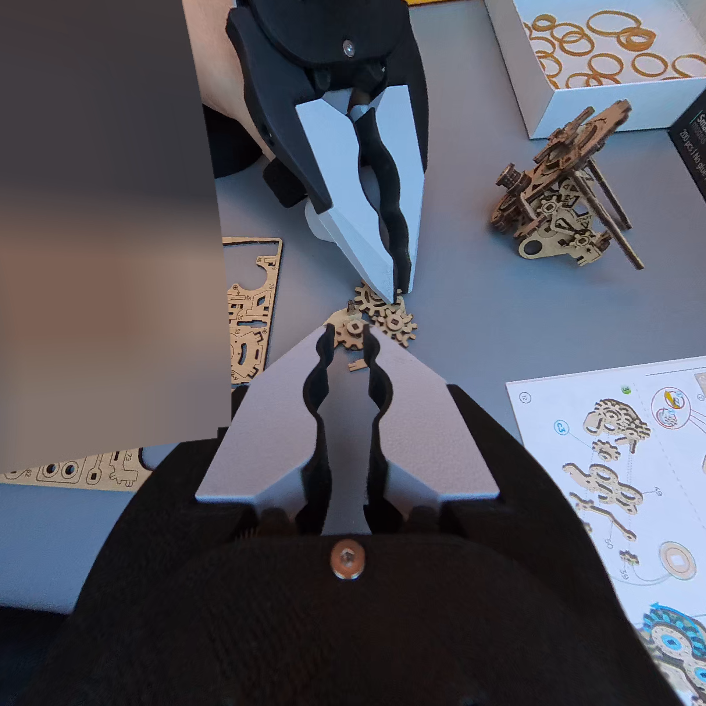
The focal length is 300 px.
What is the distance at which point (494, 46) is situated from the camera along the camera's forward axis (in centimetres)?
26.4

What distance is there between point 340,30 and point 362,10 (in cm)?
1.5

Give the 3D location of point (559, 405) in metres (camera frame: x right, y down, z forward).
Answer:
(0.117, 0.030, 0.167)

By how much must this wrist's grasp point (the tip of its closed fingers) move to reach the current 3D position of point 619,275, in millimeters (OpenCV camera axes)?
(173, -37, 37)

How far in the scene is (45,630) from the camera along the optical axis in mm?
135

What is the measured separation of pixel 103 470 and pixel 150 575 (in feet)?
0.508

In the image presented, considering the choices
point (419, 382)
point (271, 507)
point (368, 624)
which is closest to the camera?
point (368, 624)

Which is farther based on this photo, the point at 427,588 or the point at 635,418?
the point at 635,418

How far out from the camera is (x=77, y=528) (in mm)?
157

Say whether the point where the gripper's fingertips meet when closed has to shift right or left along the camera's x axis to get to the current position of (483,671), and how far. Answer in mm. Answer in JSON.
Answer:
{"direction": "right", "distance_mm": 19}

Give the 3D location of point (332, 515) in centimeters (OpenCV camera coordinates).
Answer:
(-1.1, 8.5, 15.5)

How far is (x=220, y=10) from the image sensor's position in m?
0.134

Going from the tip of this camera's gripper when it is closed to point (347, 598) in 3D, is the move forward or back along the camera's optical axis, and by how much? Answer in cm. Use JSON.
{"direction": "back", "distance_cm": 10.7}

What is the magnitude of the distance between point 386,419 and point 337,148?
0.409ft

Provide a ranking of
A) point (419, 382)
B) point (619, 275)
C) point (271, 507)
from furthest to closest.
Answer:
point (619, 275)
point (419, 382)
point (271, 507)

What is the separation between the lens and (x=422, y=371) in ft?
0.333

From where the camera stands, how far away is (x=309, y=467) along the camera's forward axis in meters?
0.070

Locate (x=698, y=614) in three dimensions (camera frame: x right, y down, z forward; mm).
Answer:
(157, 119, 134)

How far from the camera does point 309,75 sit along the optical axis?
5.02 inches

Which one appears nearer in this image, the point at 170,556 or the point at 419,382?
the point at 170,556

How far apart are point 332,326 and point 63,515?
0.585 ft

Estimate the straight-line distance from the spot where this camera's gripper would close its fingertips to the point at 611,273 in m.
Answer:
0.177

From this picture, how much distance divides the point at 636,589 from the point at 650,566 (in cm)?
1.3

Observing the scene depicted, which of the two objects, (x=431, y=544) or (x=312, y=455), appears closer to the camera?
(x=431, y=544)

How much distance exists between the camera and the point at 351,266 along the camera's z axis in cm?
20.1

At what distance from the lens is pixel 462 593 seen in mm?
46
